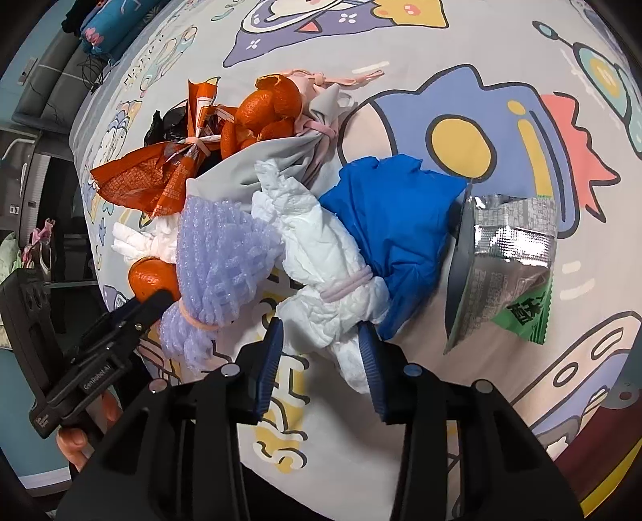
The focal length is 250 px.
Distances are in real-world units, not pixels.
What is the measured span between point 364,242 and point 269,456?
0.19 meters

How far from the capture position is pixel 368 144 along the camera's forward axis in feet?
0.46

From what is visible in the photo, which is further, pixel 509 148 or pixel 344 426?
pixel 344 426

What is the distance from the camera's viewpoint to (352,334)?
4.19 inches

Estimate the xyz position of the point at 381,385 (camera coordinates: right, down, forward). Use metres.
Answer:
(0.020, 0.042, 0.073)

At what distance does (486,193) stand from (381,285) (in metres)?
0.08

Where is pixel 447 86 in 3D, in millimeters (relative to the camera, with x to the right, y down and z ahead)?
(86, -118, 120)

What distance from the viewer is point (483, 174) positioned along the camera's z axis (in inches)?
4.45

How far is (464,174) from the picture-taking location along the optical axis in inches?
4.63

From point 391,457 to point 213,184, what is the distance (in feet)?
0.70

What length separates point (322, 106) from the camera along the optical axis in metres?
0.13

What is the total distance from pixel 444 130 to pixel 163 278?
0.742ft

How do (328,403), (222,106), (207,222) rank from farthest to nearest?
(222,106) → (328,403) → (207,222)

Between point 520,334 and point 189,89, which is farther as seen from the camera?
point 189,89

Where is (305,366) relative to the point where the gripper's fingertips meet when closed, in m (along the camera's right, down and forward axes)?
(-0.010, 0.030, 0.015)

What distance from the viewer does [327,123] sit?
13.4 centimetres

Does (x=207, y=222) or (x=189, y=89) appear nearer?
(x=207, y=222)

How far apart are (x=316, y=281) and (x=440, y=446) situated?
0.08 metres

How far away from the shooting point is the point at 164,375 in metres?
0.20

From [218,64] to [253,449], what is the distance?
1.347 feet

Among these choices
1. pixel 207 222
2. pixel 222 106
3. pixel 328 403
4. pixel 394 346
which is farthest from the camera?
pixel 222 106

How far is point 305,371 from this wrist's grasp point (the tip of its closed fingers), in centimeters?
3.8

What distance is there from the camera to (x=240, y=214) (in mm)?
112

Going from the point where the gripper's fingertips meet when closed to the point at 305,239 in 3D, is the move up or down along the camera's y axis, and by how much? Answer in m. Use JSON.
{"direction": "up", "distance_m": 0.045}

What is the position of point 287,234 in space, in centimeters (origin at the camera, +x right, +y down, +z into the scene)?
(-1.5, -1.1, 10.7)

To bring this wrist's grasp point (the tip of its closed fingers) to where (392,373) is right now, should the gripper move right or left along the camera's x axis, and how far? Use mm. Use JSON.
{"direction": "right", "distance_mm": 24}

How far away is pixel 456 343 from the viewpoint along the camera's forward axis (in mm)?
80
